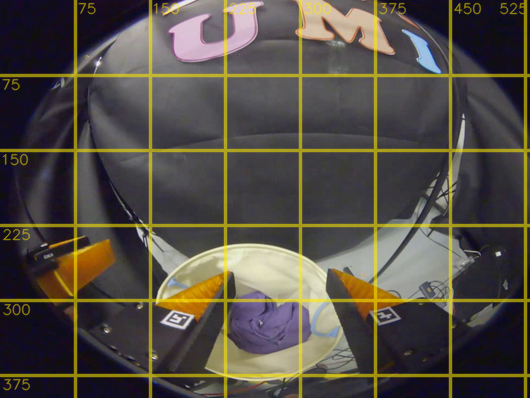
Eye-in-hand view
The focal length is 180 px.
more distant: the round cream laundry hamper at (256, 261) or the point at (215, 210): The point at (215, 210).
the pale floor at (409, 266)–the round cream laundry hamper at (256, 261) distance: 87.6 cm.
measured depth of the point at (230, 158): 46.9 cm.
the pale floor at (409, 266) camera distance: 64.8 cm.
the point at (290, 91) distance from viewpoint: 37.6 cm.
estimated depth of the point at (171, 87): 34.3 cm.
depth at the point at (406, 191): 57.2 cm.
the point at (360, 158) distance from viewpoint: 47.9 cm.
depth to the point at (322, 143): 45.4 cm.
